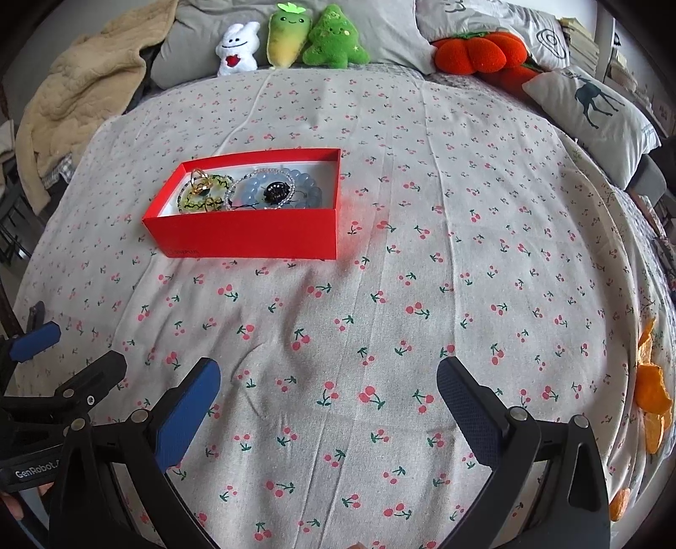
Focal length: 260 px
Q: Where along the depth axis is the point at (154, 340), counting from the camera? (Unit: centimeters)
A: I'd estimate 18.7 cm.
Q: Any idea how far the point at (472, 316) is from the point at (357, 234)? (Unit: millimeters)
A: Approximately 127 mm.
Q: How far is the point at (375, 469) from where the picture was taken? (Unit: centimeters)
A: It's roughly 13.2 cm from the lens.
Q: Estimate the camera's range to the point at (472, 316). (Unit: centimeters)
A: Estimated at 19.0 cm.
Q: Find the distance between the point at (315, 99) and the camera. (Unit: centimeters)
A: The point at (315, 99) sits about 35.5 cm away.
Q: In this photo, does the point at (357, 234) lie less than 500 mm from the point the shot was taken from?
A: yes
